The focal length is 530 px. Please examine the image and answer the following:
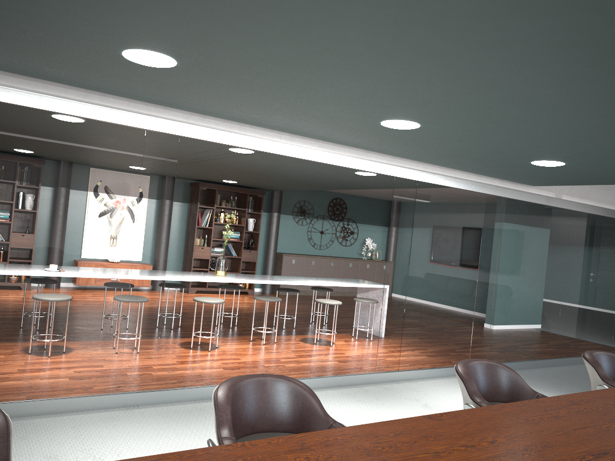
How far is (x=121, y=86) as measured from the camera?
3.08m

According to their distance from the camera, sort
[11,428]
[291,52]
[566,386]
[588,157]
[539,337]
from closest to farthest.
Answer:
[11,428] < [291,52] < [588,157] < [566,386] < [539,337]

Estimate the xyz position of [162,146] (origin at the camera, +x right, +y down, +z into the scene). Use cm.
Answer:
(-100, -58, 366)

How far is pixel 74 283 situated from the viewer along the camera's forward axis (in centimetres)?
339

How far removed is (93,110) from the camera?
3381 millimetres

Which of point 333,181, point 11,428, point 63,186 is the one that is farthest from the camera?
point 333,181

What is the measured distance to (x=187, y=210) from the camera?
9.86 meters

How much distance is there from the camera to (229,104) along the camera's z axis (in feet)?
10.8

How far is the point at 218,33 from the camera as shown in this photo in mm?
2065

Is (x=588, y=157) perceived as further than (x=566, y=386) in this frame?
No

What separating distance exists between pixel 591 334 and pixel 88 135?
6.34 meters

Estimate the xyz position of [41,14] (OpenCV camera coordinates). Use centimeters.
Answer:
(-102, -83, 205)

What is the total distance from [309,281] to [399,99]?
3.95 meters

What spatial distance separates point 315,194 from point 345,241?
4.30 ft

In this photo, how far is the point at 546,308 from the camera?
20.3 ft

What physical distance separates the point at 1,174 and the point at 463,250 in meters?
4.09

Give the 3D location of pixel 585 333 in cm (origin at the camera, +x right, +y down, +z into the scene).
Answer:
(348, 129, 668)

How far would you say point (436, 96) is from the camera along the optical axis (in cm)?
264

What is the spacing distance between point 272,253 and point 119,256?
7103 mm

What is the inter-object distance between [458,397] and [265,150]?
2.69 meters

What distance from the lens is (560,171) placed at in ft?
15.1

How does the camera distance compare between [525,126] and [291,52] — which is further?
[525,126]

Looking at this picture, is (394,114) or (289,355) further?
(289,355)
